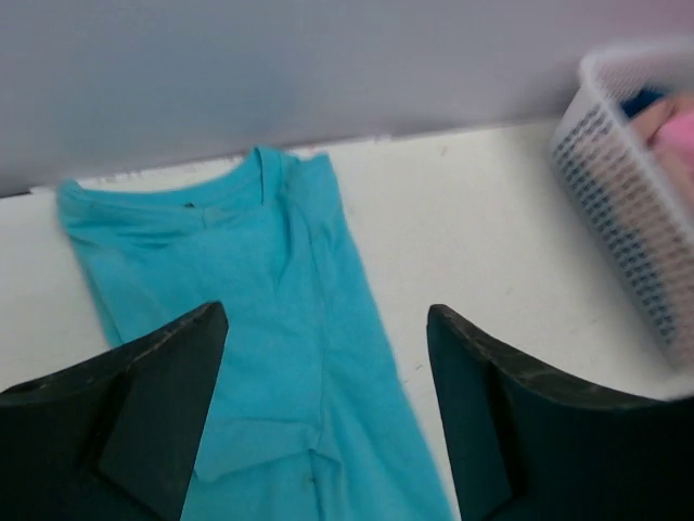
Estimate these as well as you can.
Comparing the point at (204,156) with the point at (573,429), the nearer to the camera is the point at (573,429).
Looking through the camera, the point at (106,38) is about 0.22 m away.
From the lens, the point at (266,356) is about 0.30 m away.
